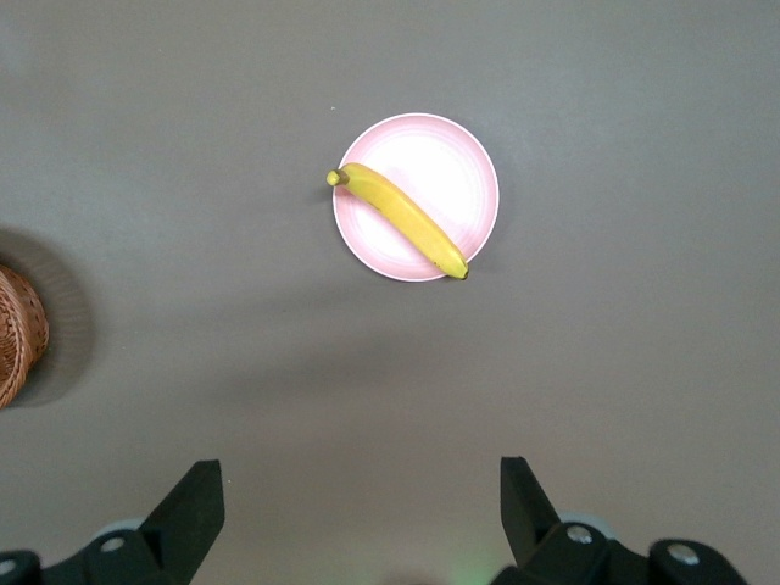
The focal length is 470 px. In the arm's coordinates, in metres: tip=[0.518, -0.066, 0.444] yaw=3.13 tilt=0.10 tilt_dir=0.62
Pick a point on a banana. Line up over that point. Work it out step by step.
Banana: at (369, 185)
Going straight down, the gripper lands at: (407, 283)
Offset right in the image ≈ -0.041 m
Offset up in the image ≈ 0.118 m
Image right, in the arm's axes = (cos(yaw), sin(yaw)) = (cos(3.13), sin(3.13)) = (-1.000, 0.012)
Image up, in the arm's axes = (-sin(yaw), cos(yaw)) = (-0.012, -1.000)
Move = offset right * image right + offset up * image up = -0.041 * (-1.000, 0.012) + 0.118 * (-0.012, -1.000) = (0.040, -0.118) m
New position = tip + move = (0.518, -0.066) + (0.040, -0.118) = (0.558, -0.184) m
Length of the move = sqrt(0.040^2 + (-0.118)^2) = 0.125 m
Lined up already (within 0.02 m)? 0.125 >= 0.02, so no
